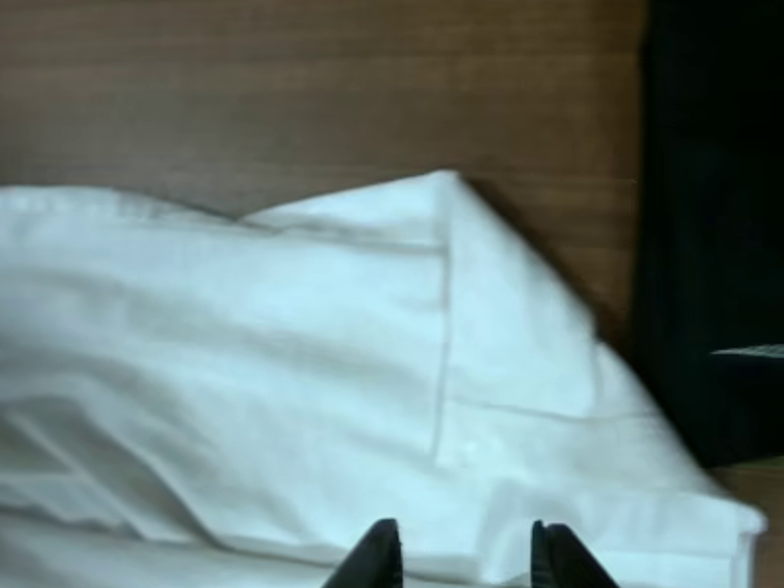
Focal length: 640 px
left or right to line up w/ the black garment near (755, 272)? right
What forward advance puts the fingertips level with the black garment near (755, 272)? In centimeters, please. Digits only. 9.5
